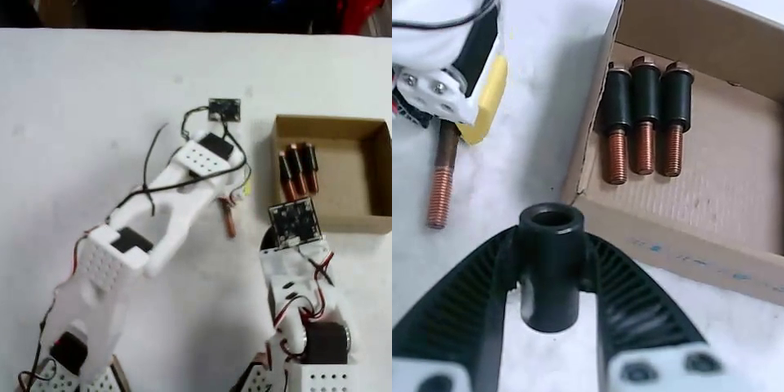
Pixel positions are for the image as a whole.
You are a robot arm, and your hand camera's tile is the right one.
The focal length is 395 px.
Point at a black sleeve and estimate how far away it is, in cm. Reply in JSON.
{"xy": [550, 281], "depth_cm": 11.8}
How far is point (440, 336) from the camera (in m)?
0.087
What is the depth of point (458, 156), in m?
0.201
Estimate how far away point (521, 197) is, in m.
0.199
